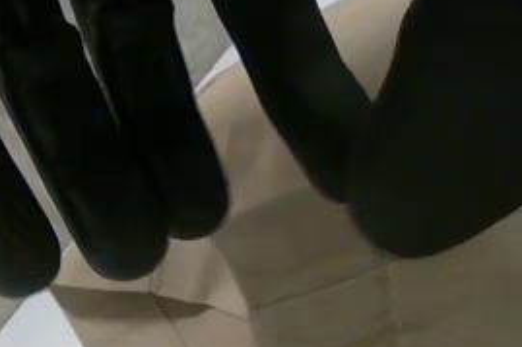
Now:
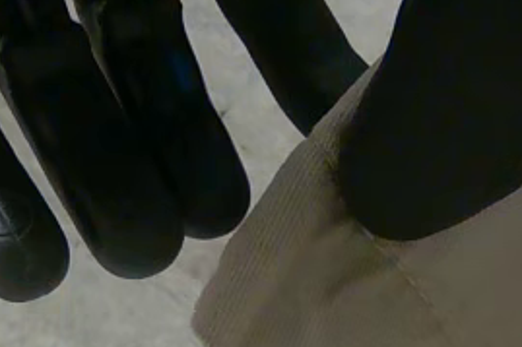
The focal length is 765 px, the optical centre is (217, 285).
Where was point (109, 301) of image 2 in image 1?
out of view
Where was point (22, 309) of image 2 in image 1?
out of view
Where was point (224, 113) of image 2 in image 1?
out of view
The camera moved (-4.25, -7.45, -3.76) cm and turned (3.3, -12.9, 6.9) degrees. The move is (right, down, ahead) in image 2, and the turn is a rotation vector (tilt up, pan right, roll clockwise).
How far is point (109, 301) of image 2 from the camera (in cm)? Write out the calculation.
Same point in image 1: out of view, so can't triangulate
Estimated depth ≈ 57.1 cm
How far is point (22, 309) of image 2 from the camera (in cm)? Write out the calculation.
Same point in image 1: out of view, so can't triangulate
Estimated depth ≈ 55.1 cm
